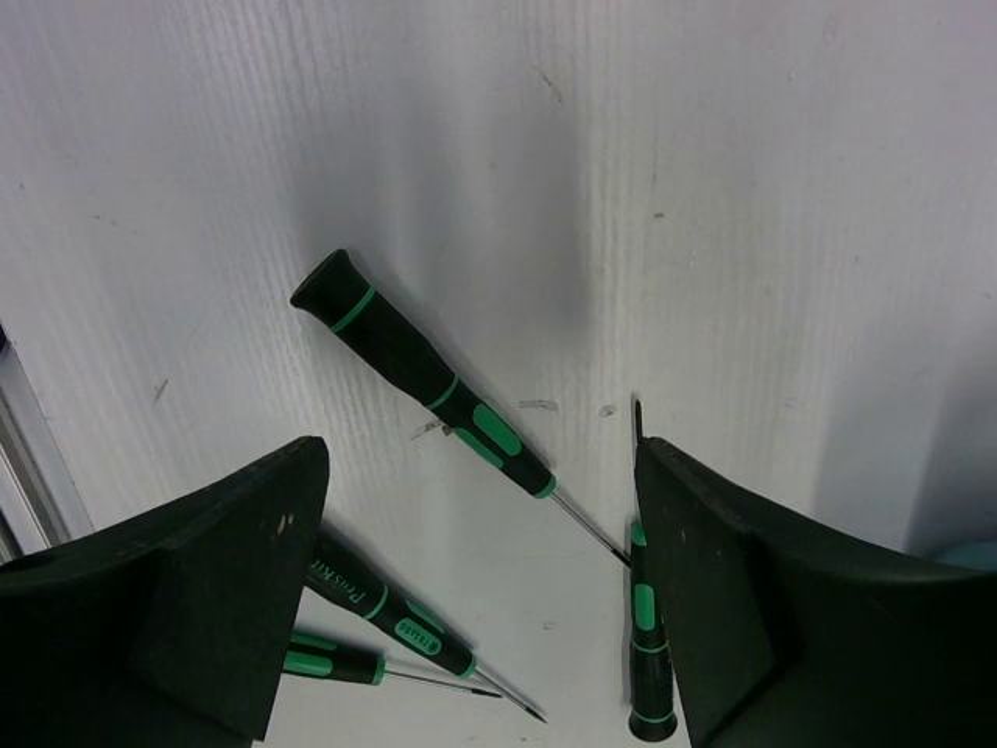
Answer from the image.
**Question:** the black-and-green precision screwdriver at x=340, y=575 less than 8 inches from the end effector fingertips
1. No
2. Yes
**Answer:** 2

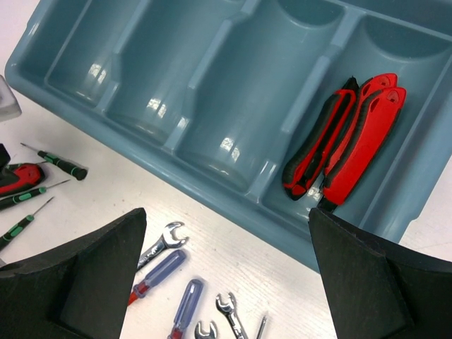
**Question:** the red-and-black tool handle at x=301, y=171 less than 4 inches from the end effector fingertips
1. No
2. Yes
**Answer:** 1

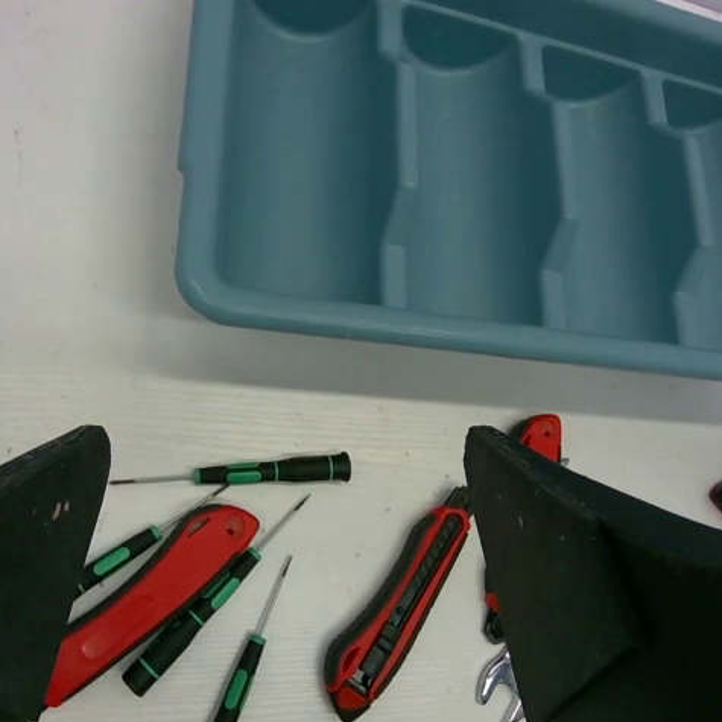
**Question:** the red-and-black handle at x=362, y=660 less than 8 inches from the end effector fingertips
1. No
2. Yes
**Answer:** 1

